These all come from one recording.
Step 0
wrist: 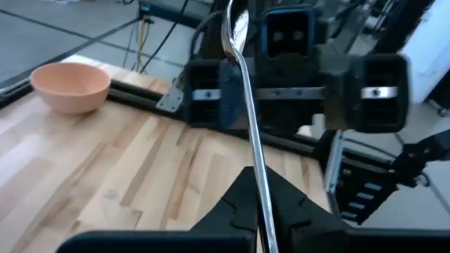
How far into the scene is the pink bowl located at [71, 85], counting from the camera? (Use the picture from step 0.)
about 0.61 metres
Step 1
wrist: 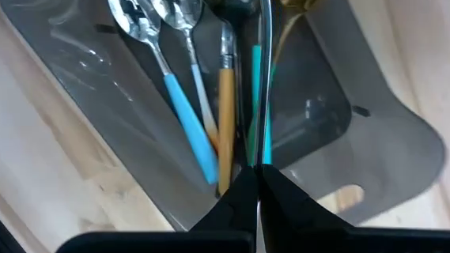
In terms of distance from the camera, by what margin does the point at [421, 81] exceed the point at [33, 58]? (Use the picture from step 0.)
about 1.31 metres
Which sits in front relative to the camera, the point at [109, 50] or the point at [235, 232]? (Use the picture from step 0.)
the point at [235, 232]
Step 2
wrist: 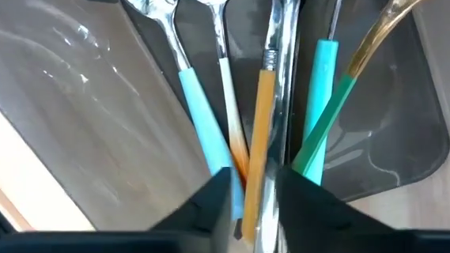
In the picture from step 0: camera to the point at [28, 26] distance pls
about 2.90 metres
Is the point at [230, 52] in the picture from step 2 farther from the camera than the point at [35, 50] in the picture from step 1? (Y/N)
N
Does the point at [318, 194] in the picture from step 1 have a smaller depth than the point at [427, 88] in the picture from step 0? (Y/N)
Y
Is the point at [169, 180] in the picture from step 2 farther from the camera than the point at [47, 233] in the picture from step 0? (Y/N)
N
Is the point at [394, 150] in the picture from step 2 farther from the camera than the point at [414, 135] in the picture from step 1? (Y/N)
N
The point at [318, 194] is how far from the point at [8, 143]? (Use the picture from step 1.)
about 0.27 metres
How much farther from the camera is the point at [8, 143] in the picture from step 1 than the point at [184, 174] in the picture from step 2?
0.05 metres
